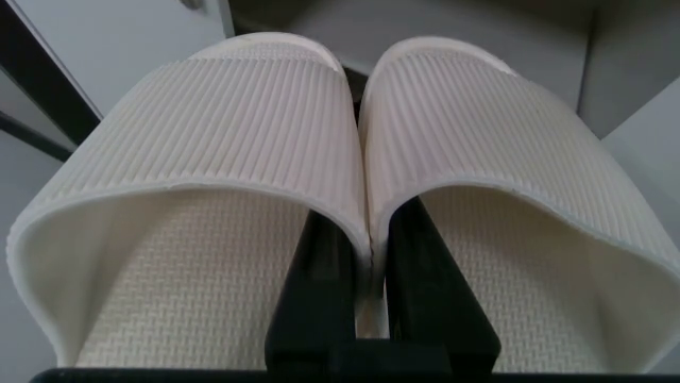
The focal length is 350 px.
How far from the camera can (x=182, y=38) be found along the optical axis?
13.55 inches
